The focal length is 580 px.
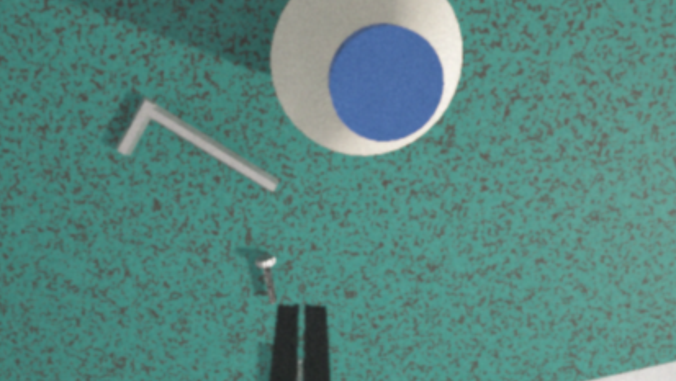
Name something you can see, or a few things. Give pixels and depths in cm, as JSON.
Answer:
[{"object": "bottle", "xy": [374, 62], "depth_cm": 15.2}, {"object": "hex key", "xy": [193, 138], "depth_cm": 32.5}, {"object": "bolt", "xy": [267, 273], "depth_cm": 35.5}]

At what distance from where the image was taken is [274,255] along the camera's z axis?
360mm

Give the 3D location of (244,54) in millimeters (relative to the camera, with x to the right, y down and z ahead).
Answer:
(-51, -74, 320)

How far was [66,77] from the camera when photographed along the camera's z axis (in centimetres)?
31.8

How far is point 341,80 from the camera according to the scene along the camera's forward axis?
0.501 ft

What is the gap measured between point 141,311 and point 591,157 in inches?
11.56

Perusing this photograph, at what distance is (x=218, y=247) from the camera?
0.356 m

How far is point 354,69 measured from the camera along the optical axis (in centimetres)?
15.2

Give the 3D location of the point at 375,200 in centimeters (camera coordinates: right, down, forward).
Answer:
(2.2, 0.6, 35.2)

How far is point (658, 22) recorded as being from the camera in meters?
0.329

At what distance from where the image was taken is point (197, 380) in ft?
1.267

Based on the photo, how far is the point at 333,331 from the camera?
380 millimetres
